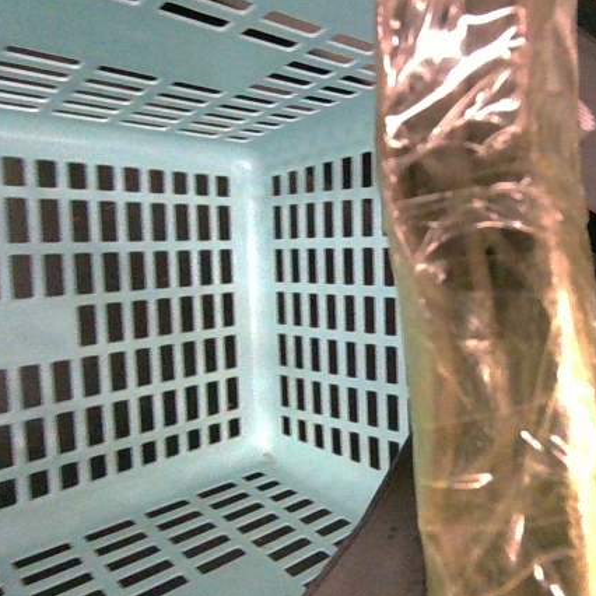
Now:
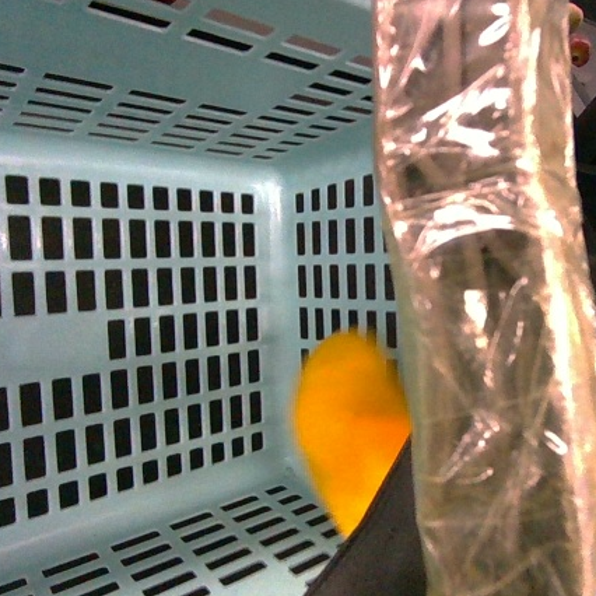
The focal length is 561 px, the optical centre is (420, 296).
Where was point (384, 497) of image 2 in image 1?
on the gripper
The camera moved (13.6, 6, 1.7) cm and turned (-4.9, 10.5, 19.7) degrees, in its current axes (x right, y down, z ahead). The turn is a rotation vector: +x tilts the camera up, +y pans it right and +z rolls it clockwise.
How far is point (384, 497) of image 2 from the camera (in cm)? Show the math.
Match in image 1: it moves with the camera, so can't triangulate
Depth by eye ≈ 8.0 cm
